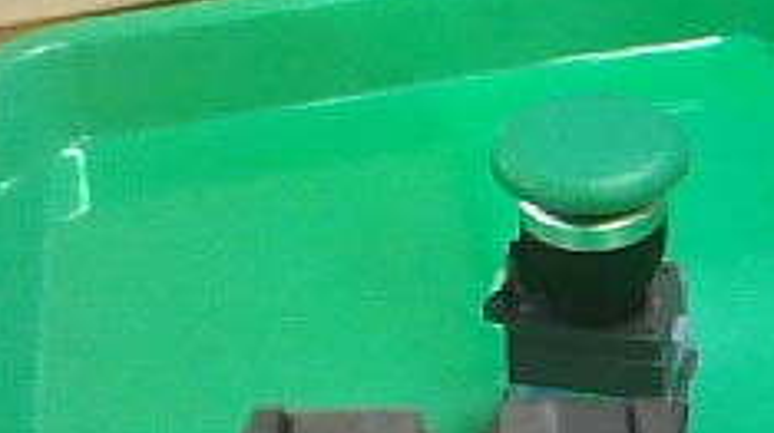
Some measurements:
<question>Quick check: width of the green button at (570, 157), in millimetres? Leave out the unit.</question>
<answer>36</answer>
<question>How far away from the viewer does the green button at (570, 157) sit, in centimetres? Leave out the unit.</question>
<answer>30.1</answer>
